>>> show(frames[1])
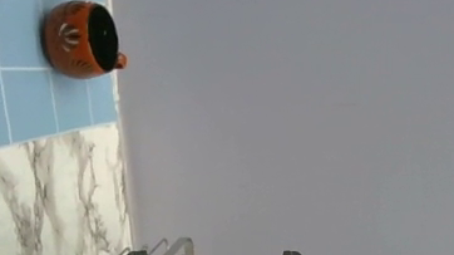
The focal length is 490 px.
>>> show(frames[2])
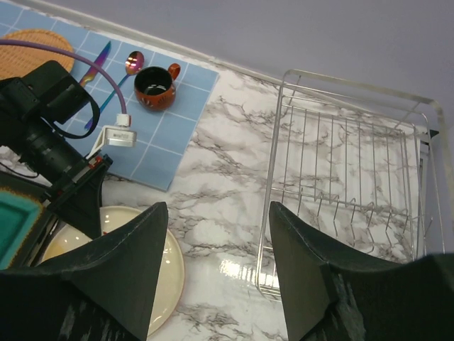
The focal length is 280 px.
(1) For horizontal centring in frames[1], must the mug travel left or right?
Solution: Right.
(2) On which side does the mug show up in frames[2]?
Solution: Left.
